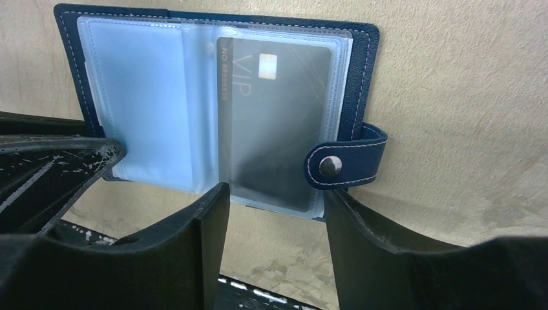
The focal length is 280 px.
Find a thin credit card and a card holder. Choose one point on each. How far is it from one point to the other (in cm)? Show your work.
Thin credit card: pixel (273, 79), depth ≈ 13.0 cm
Card holder: pixel (218, 93), depth ≈ 14.1 cm
Offset across the image ≈ 2.8 cm
Depth offset = 14.1 − 13.0 = 1.1 cm
Distance = √(offset across the image² + depth offset²) = √(2.8² + 1.1²) = 3.0 cm
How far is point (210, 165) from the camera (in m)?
0.161
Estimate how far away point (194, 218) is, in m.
0.094
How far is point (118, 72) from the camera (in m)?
0.144
